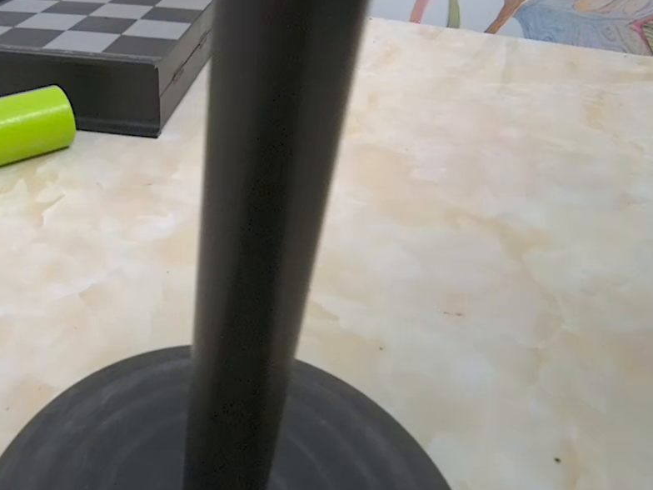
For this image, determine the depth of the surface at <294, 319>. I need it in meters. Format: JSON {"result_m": 0.064}
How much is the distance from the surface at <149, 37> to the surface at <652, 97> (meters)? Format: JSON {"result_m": 0.328}
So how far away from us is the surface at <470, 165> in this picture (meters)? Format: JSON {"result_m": 0.314}
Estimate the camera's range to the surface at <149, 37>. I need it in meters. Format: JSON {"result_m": 0.321}
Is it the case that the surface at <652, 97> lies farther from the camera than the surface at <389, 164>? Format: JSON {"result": true}
